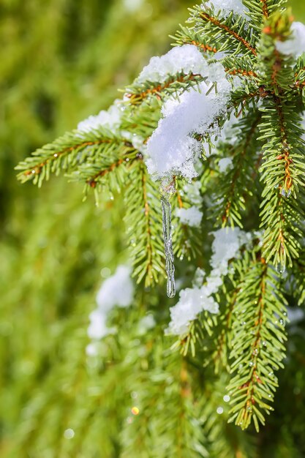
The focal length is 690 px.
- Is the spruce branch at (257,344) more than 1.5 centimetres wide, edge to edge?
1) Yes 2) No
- 1
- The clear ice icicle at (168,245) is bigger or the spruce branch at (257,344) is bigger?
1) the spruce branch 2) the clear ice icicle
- 1
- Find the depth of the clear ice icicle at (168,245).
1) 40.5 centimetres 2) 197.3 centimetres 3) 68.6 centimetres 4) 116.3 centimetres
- 1
